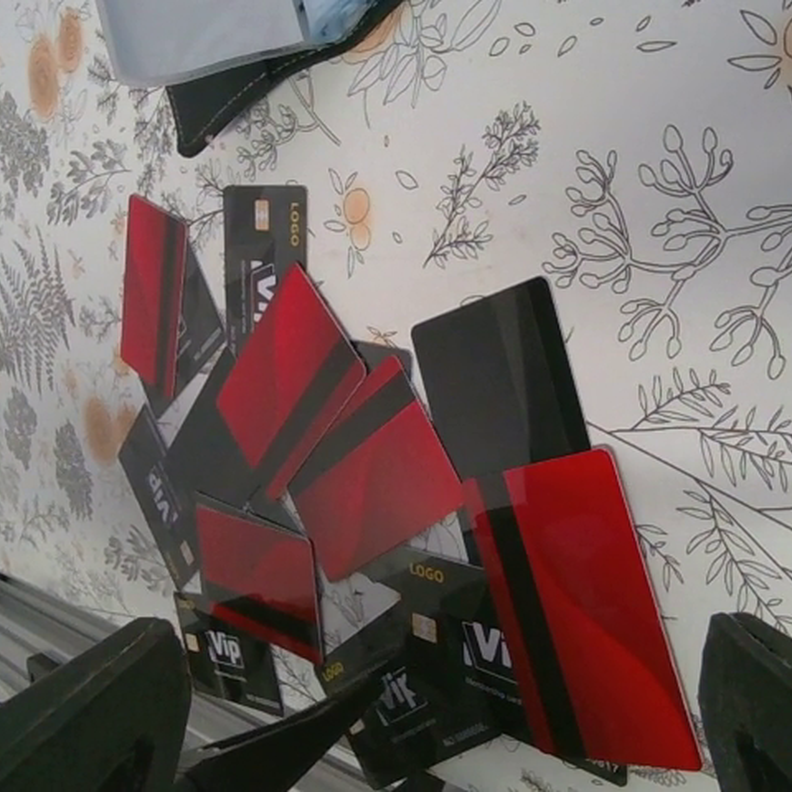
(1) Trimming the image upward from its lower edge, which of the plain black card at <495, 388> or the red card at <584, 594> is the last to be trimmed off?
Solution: The plain black card
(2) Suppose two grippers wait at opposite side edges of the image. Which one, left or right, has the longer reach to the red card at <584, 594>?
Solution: Left
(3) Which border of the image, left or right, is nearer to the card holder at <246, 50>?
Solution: Left
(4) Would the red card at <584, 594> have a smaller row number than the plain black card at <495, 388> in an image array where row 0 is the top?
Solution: No
